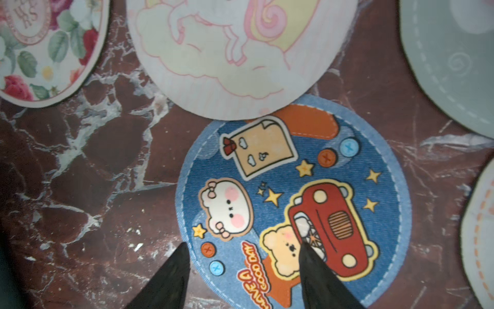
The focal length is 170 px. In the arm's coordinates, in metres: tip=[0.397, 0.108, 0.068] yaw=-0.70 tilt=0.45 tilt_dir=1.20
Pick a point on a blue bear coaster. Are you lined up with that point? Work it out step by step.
Blue bear coaster: at (290, 177)
Where the gripper would land: (253, 214)
Gap right in the image ≈ 0.030 m
Gap up in the image ≈ 0.031 m
Image right, in the arm's axes = (cos(yaw), sin(yaw)) = (cos(-0.70), sin(-0.70)) = (0.765, -0.644)
Image up, in the arm's axes = (-sin(yaw), cos(yaw)) = (0.644, 0.765)
Move = gap right × image right + gap up × image up = 0.030 × (0.765, -0.644) + 0.031 × (0.644, 0.765) = (0.043, 0.004) m
Goal = tip + move = (0.397, 0.108) + (0.043, 0.004) = (0.440, 0.112) m
Length of the move = √(0.043² + 0.004²) = 0.043 m
Lined up (within 0.02 m)? 0.043 ≥ 0.02, so no
